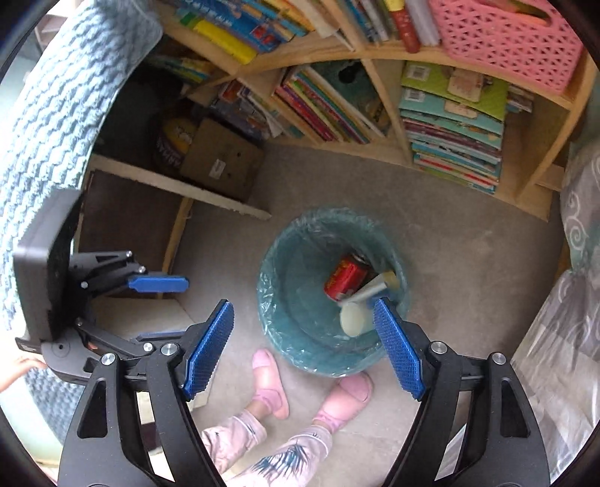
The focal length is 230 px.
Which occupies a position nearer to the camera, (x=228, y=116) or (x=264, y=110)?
(x=264, y=110)

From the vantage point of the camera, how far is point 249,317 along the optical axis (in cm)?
74.9

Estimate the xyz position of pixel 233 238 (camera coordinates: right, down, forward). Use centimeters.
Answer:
(-26.4, -2.4, 84.3)

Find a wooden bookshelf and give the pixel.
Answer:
(378, 157)

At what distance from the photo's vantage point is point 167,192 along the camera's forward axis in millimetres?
885

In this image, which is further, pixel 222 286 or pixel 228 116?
pixel 222 286

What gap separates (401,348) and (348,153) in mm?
639

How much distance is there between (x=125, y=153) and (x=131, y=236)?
0.411 metres

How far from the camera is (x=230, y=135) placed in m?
0.667

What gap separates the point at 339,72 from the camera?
42.4 centimetres

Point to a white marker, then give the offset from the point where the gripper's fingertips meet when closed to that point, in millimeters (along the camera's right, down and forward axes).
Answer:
(365, 292), offset (125, 59, 319)

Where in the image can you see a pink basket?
(506,38)

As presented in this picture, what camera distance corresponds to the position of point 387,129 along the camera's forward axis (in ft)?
1.831

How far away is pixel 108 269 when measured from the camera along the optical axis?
0.158 metres

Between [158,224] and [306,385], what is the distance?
2.958 feet

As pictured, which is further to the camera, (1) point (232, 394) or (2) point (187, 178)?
(1) point (232, 394)

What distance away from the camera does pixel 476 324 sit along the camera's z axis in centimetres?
39.2

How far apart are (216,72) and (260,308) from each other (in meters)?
0.555

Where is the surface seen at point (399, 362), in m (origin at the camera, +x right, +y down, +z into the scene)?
(0.040, 0.049, 0.081)

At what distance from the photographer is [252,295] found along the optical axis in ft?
2.478
